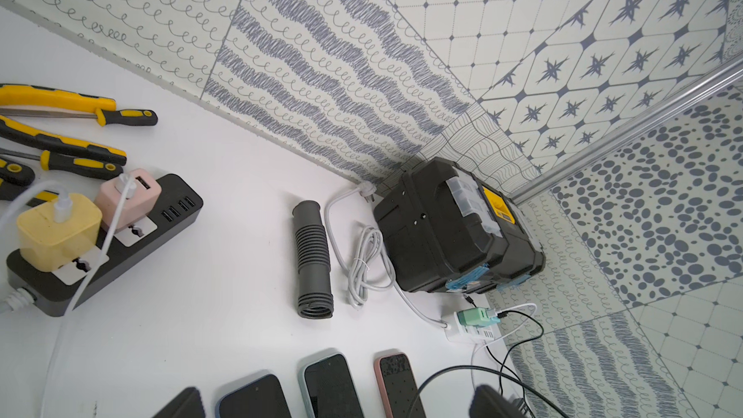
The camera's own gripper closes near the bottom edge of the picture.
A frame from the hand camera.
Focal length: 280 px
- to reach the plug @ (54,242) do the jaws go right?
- no
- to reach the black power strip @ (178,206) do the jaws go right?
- no
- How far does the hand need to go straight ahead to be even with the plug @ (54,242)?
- 103 mm
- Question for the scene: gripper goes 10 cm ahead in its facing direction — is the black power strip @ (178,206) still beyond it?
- yes
